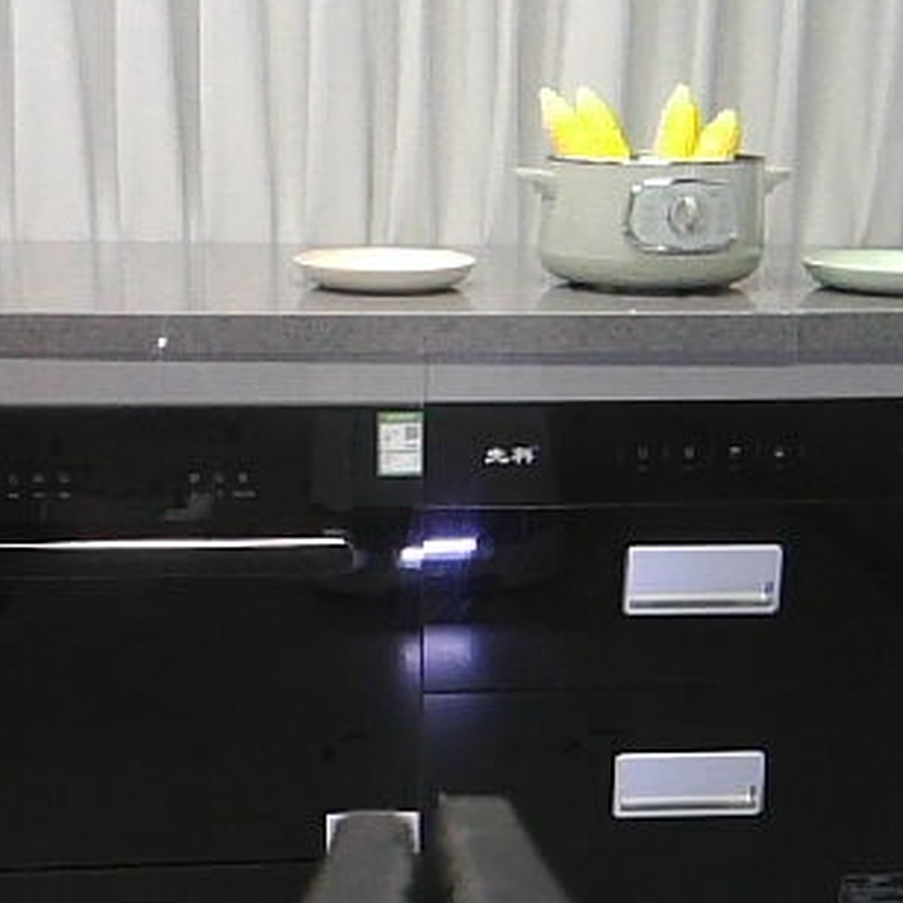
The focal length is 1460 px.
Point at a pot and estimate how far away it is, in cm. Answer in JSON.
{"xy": [639, 227], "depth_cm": 148.6}
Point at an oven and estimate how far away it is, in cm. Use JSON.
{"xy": [130, 648], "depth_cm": 148.5}
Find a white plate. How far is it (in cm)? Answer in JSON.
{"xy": [869, 272], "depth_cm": 153.8}
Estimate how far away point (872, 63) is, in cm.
197.9
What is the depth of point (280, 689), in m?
1.513
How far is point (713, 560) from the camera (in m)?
1.511
